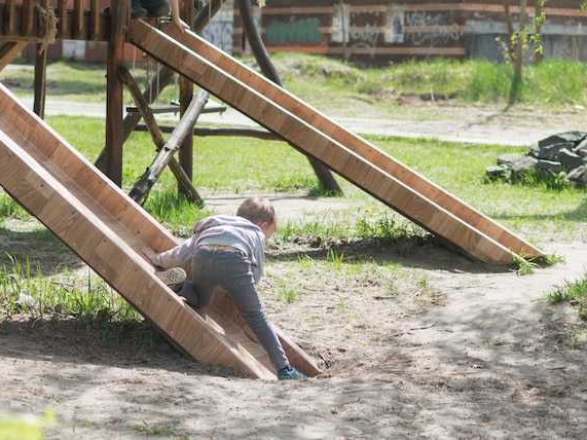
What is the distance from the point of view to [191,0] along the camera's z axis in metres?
10.3

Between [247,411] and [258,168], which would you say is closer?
[247,411]

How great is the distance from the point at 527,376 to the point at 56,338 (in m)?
2.50

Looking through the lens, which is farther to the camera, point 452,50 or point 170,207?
point 452,50

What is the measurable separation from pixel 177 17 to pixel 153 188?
121 inches

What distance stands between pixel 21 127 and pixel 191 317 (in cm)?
205

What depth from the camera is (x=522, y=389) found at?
464cm

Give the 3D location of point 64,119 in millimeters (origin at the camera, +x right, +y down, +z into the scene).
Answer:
(-4484, -1960, 19571)

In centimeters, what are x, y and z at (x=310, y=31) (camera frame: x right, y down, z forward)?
(60, -648, 3438)

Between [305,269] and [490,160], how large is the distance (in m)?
8.57

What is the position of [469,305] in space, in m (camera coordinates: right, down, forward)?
(1.08, 0.53, 6.14)

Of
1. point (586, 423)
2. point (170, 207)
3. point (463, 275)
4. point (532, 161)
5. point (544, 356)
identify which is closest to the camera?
point (586, 423)

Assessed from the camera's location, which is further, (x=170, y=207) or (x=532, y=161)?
(x=532, y=161)

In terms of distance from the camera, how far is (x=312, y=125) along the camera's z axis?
8516mm

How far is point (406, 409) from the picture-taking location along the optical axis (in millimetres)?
4298

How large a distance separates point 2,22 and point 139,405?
14.8 ft

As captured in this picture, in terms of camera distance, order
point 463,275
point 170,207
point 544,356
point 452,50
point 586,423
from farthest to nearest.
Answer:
point 452,50, point 170,207, point 463,275, point 544,356, point 586,423

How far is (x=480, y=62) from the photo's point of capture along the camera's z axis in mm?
27274

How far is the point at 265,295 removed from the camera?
22.0 ft

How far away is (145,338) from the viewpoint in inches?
220

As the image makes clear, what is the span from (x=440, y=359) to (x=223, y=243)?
1.28 meters

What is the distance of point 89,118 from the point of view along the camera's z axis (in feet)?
66.0

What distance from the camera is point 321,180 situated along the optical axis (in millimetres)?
11680
